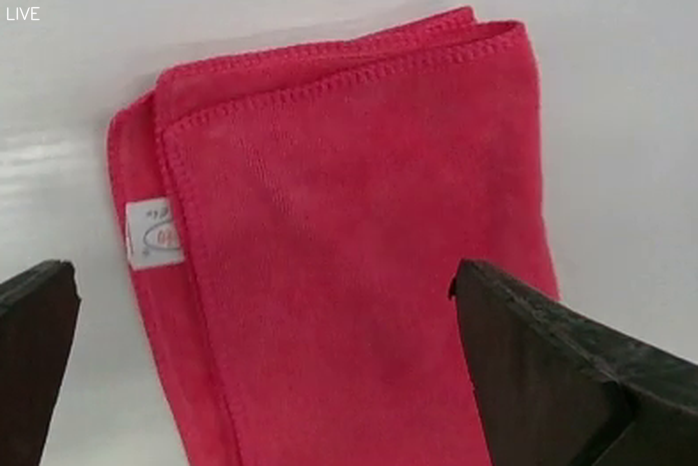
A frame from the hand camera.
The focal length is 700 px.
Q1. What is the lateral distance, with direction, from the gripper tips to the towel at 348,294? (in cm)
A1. 2.8 centimeters right

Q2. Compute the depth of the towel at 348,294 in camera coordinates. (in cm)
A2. 26.8 centimeters

